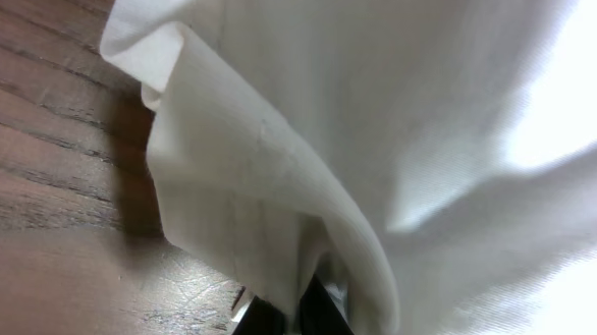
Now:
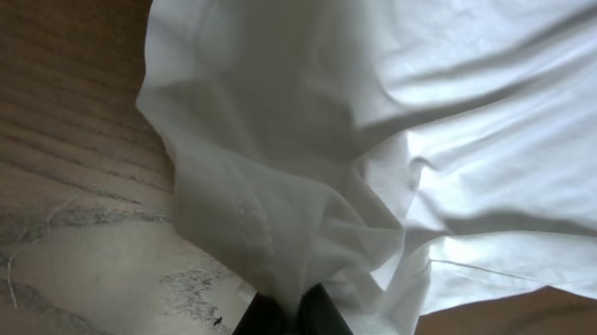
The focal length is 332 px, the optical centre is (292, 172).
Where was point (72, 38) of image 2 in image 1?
out of view
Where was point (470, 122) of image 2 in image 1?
out of view
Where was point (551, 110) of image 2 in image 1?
out of view
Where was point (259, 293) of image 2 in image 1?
on the gripper
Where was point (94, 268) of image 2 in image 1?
[31, 295]
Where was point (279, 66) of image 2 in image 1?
out of view
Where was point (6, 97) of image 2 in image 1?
out of view
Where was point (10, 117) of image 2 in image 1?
out of view
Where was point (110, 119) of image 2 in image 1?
[46, 26]
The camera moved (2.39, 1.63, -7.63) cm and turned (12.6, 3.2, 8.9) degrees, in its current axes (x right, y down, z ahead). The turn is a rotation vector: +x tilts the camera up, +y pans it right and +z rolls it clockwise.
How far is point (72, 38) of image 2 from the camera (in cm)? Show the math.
Same point in image 1: out of view, so can't triangulate
Depth ≈ 13.2 cm
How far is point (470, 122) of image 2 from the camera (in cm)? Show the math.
Same point in image 1: out of view, so can't triangulate
Depth ≈ 18.5 cm
